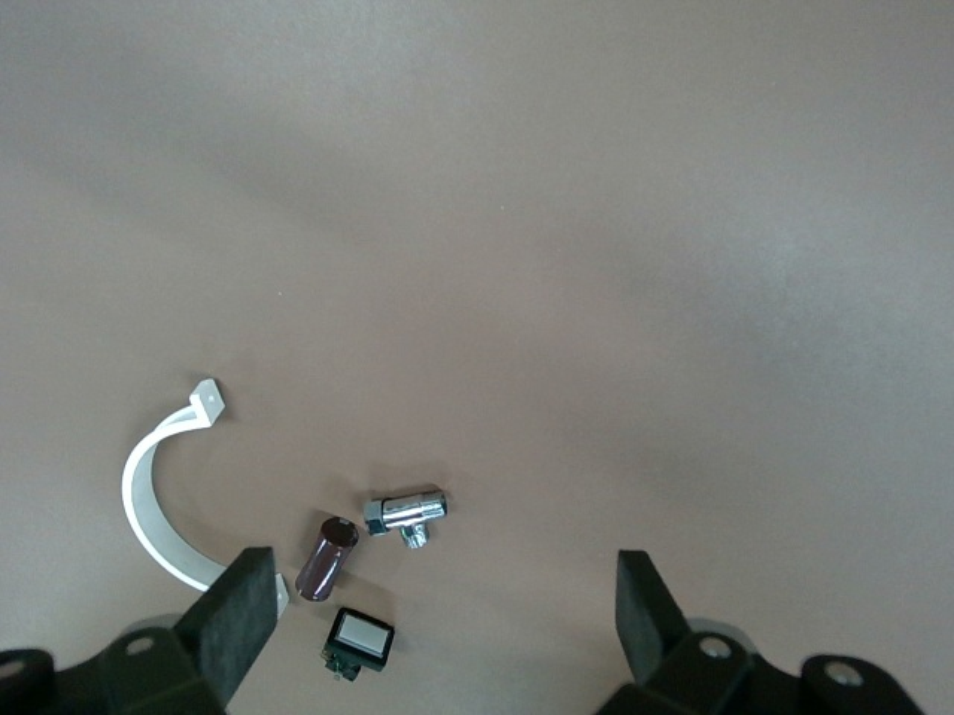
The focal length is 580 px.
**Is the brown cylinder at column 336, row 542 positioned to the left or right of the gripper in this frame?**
left

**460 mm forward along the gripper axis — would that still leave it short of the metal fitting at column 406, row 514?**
no

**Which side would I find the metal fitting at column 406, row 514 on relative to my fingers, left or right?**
left

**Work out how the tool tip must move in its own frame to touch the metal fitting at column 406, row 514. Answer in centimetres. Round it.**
left 4 cm, down 7 cm, forward 24 cm

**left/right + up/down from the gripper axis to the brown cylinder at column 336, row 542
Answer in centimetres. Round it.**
left 10 cm, down 9 cm

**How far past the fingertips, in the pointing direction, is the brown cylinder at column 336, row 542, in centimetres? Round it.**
25 cm

